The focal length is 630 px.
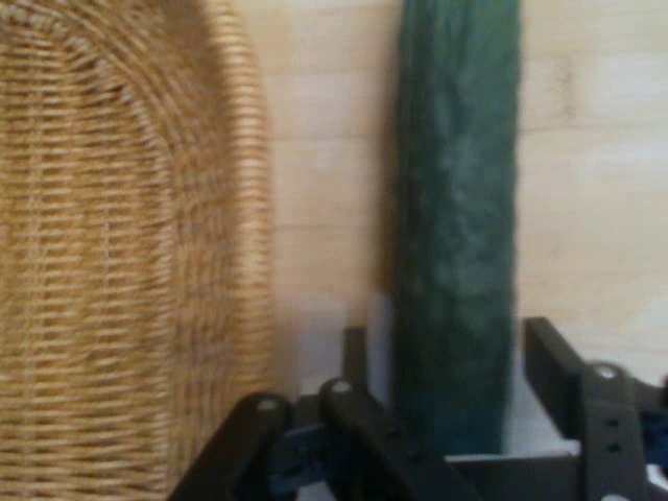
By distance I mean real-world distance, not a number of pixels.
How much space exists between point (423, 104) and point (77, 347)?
15.0cm

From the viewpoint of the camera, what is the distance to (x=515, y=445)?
210 mm

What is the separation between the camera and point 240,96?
20.6cm

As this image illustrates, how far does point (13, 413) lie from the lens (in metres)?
0.231

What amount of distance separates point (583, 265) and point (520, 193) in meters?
0.031

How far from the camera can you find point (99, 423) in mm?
228

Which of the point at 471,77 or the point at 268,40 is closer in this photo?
the point at 471,77

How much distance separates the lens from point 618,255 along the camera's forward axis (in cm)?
20.2

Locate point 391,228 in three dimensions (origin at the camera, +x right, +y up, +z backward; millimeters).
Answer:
(20, 7, -215)

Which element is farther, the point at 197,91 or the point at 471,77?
the point at 197,91

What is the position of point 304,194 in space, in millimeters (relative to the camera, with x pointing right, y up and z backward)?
(-11, 20, -223)

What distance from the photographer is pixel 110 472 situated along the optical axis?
225 millimetres

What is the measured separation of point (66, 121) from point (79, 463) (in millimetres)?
125

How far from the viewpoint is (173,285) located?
0.226 m

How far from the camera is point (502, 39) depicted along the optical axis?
189 mm

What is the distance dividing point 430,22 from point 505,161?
4.8 centimetres

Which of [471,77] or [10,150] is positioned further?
[10,150]

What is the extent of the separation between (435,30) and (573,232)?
78 mm

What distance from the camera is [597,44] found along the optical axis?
0.206 m

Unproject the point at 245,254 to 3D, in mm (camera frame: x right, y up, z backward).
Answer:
(-29, -1, -206)

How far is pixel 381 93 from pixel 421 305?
7.6 centimetres
